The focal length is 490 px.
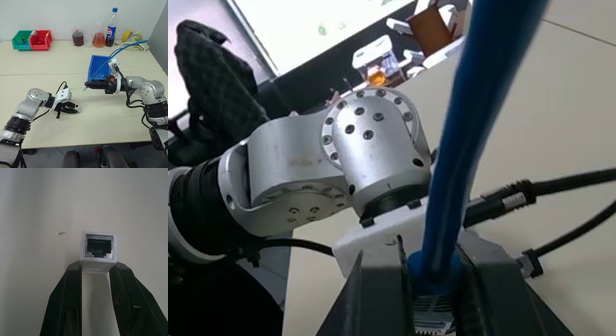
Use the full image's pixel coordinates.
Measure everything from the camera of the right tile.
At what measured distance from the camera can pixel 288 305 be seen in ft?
1.296

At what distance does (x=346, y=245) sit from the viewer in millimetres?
221

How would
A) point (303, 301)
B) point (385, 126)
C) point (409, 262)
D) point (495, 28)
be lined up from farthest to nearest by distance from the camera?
point (303, 301) → point (385, 126) → point (409, 262) → point (495, 28)

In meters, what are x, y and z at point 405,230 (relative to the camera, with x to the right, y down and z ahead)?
(0.006, 0.028, 0.214)

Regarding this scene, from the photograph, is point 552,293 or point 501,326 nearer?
point 501,326

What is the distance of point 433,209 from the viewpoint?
0.245ft

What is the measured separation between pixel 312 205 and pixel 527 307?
0.760 feet

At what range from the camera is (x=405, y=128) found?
0.269 meters

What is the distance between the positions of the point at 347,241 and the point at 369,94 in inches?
3.70

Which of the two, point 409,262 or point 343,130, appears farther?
point 343,130

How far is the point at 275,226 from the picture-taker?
0.299 metres

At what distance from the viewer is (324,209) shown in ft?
0.978

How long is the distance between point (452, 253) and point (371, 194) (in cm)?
17.0

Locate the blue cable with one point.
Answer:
(504, 69)

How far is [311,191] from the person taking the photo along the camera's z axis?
276 mm

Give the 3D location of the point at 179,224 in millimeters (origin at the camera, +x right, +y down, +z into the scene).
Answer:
(-135, 37, 305)

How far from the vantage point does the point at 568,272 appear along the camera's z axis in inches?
11.63
